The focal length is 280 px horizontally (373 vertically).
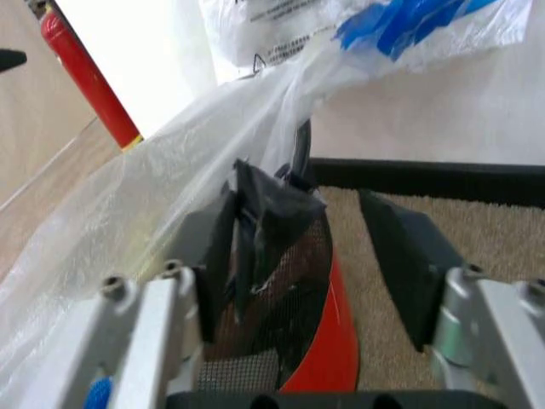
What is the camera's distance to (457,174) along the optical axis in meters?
0.382

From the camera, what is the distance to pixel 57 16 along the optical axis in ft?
2.517

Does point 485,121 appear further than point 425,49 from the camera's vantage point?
Yes

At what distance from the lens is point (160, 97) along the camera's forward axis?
2.349 ft

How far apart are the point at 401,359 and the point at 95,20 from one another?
0.831 meters

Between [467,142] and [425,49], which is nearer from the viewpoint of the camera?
[425,49]

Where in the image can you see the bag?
(171, 178)

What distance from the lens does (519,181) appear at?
1.127 feet

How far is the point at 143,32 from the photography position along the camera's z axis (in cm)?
59.8

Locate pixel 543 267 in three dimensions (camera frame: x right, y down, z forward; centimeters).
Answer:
(31.9, 5.4, 31.9)

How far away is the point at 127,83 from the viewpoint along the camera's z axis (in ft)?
2.515

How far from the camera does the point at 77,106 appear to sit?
2.062m

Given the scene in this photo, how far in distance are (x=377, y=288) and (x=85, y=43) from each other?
2.881 ft

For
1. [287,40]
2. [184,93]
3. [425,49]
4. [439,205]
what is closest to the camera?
[425,49]

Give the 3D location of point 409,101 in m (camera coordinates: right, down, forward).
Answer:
(0.183, -0.103, 0.362)

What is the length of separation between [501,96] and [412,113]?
3.69 inches

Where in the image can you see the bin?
[297,281]

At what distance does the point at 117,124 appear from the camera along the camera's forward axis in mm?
920

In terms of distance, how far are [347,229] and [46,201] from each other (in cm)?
174.3
